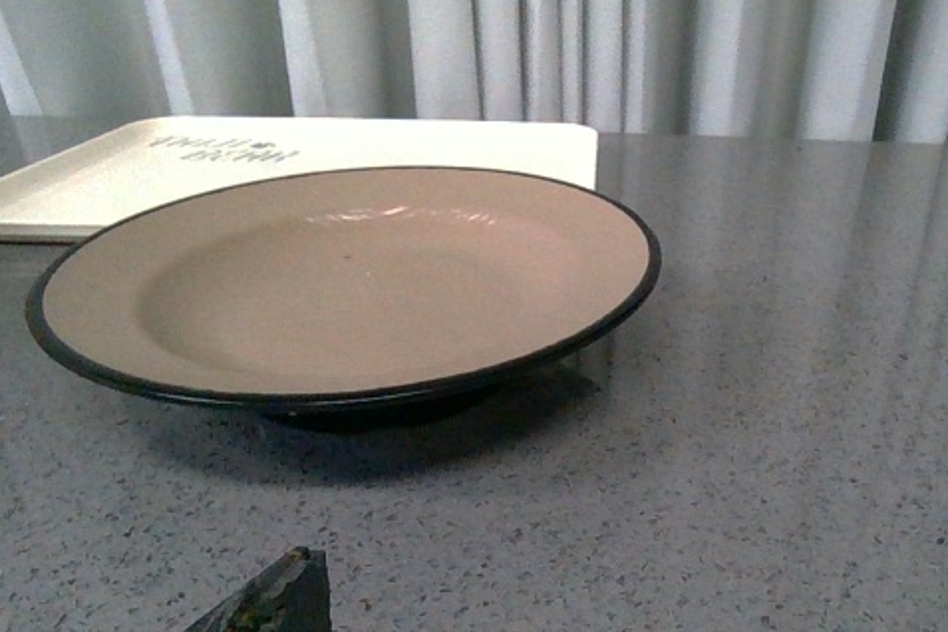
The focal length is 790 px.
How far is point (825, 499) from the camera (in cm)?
24.7
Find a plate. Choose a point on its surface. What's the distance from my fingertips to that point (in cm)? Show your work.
Where the fingertips would meet: pixel (633, 572), depth ≈ 10.0 cm
Plate: pixel (354, 275), depth ≈ 35.4 cm
Forward = object depth − fingertip depth = 35.4 − 10.0 = 25.4 cm
Right of the fingertips ≈ -10.5 cm
Down from the fingertips ≈ -7.6 cm
Total distance = √(forward² + right² + down²) = √(25.4² + (-10.5)² + (-7.6)²) = 28.5 cm
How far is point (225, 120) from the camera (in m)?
0.683
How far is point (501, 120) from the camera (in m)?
0.695
